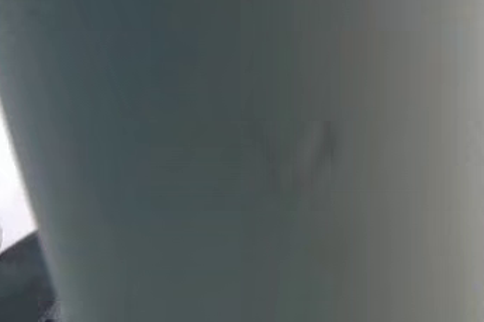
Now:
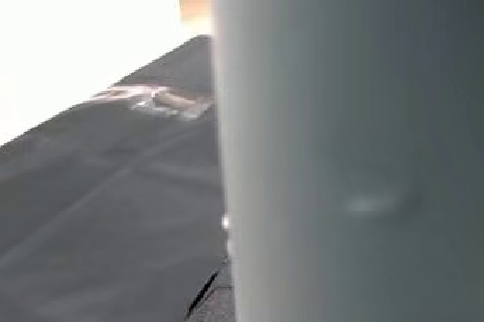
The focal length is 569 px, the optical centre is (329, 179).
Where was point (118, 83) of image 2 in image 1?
hidden
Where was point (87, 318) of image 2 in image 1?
out of view
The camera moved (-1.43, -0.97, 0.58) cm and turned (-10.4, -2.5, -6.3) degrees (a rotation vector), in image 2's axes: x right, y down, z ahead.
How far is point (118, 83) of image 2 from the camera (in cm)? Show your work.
Match in image 1: hidden, so can't triangulate
Estimated depth ≈ 76.9 cm
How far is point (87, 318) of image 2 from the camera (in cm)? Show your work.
Match in image 1: out of view, so can't triangulate
Estimated depth ≈ 42.0 cm
